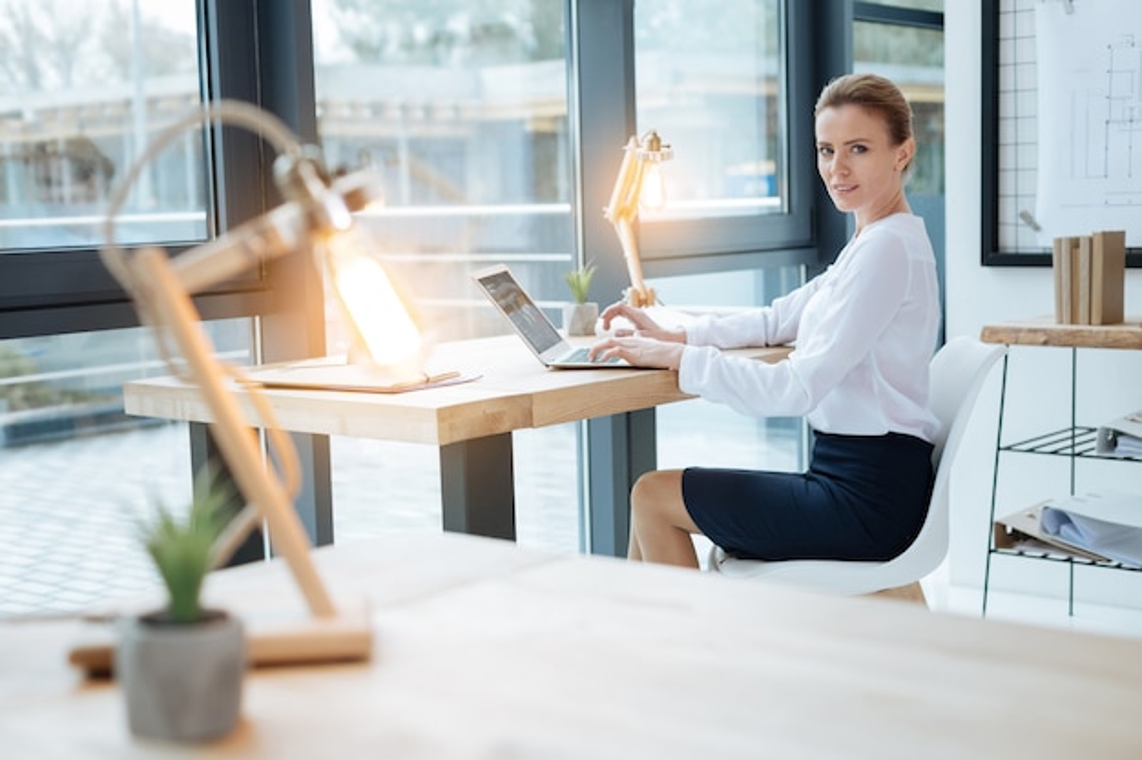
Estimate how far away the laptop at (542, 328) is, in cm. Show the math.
Edge pixels: (477, 273), (598, 368)
Physical size ≈ 31.2 cm
Apparent size = √((598 − 477)² + (368 − 273)²) = 154 px
Focal length ≈ 1560 px
Depth = focal length × physical size ÷ apparent size = 1560 × 31.2 ÷ 154 = 316.1 cm
